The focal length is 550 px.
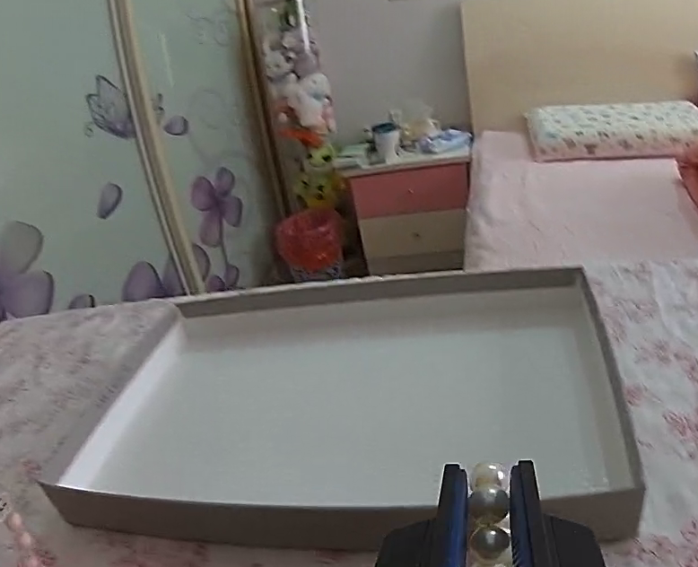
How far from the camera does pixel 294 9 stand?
1985 millimetres

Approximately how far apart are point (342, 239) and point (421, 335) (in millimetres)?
1801

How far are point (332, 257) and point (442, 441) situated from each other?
1845 millimetres

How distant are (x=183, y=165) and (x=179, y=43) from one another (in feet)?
1.432

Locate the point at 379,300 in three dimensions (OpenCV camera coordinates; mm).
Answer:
(23, 13, 409)

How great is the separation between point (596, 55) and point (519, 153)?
0.577 metres

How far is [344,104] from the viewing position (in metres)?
2.292

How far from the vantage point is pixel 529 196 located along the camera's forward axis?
1.460 m

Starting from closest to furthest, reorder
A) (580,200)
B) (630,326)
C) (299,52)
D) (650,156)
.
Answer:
(630,326), (580,200), (650,156), (299,52)

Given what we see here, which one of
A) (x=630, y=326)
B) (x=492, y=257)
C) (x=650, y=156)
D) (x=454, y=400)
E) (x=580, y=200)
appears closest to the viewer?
(x=454, y=400)

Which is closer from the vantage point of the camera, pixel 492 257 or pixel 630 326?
pixel 630 326

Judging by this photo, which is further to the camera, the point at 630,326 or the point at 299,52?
the point at 299,52

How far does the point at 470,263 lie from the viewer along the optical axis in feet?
4.043

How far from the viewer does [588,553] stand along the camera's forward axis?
74mm

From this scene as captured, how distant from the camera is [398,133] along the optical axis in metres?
2.084

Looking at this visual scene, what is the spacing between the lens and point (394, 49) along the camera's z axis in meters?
2.140

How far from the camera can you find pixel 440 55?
6.903 feet

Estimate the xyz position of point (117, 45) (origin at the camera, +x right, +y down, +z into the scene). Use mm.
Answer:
(-726, -703, 1443)

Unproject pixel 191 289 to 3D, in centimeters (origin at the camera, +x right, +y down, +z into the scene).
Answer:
(-52.8, 1.0, 179.6)

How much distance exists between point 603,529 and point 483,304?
0.206 meters

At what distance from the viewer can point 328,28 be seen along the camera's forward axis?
216.1cm

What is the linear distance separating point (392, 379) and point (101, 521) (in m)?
0.202
